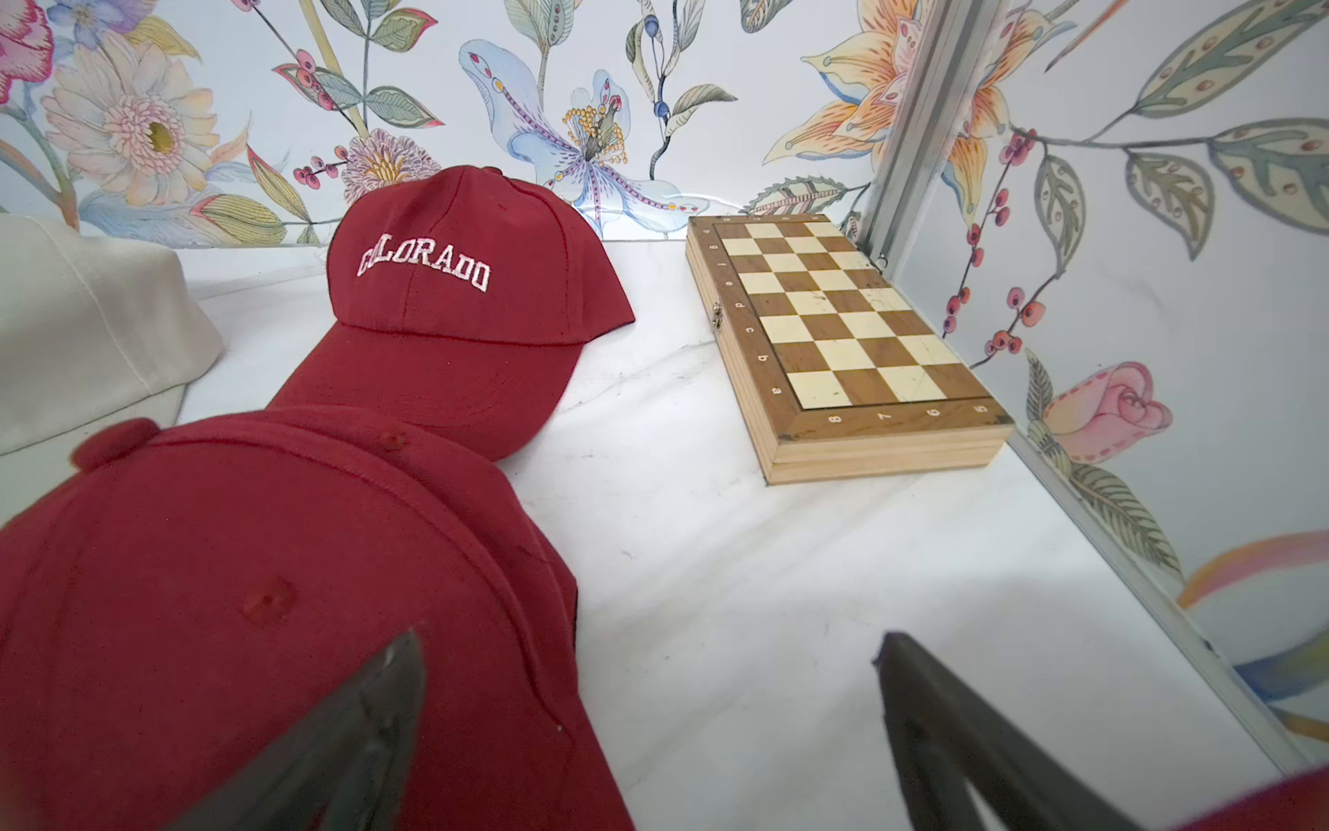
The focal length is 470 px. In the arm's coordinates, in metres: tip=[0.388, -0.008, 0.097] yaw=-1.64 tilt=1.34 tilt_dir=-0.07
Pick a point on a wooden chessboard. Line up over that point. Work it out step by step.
Wooden chessboard: at (860, 399)
Where the gripper would land: (642, 782)
Offset right in the image ≈ 0.107 m
Offset up in the image ≈ 0.142 m
Image right, in the arm's axes = (cos(yaw), sin(yaw)) = (cos(-1.64), sin(-1.64)) = (-0.069, -0.998)
Image up, in the arm's axes = (-sin(yaw), cos(yaw)) = (0.998, -0.069)
Move = offset right × image right + offset up × image up = 0.107 × (-0.069, -0.998) + 0.142 × (0.998, -0.069) = (0.134, -0.117) m
New position = tip + move = (0.388, -0.008) + (0.134, -0.117) = (0.522, -0.125) m
Distance to move = √(0.134² + (-0.117)²) = 0.178 m
Already lined up (within 0.02 m)? 0.178 ≥ 0.02, so no
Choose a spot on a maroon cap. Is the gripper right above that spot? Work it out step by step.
Maroon cap: at (473, 281)
Where the gripper would land: (642, 782)
Offset right in the image ≈ -0.099 m
Offset up in the image ≈ 0.194 m
Image right, in the arm's axes = (cos(yaw), sin(yaw)) = (cos(-1.64), sin(-1.64)) = (-0.069, -0.998)
Image up, in the arm's axes = (-sin(yaw), cos(yaw)) = (0.998, -0.069)
Move = offset right × image right + offset up × image up = -0.099 × (-0.069, -0.998) + 0.194 × (0.998, -0.069) = (0.200, 0.085) m
New position = tip + move = (0.388, -0.008) + (0.200, 0.085) = (0.588, 0.077) m
Distance to move = √(0.200² + 0.085²) = 0.217 m
Lined up (within 0.02 m)? 0.217 ≥ 0.02, so no
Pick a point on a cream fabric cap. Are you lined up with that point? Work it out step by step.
Cream fabric cap: at (108, 336)
Where the gripper would land: (642, 782)
Offset right in the image ≈ -0.271 m
Offset up in the image ≈ 0.153 m
Image right, in the arm's axes = (cos(yaw), sin(yaw)) = (cos(-1.64), sin(-1.64)) = (-0.069, -0.998)
Image up, in the arm's axes = (-sin(yaw), cos(yaw)) = (0.998, -0.069)
Move = offset right × image right + offset up × image up = -0.271 × (-0.069, -0.998) + 0.153 × (0.998, -0.069) = (0.171, 0.260) m
New position = tip + move = (0.388, -0.008) + (0.171, 0.260) = (0.559, 0.252) m
Distance to move = √(0.171² + 0.260²) = 0.311 m
Lined up (within 0.02 m)? 0.311 ≥ 0.02, so no
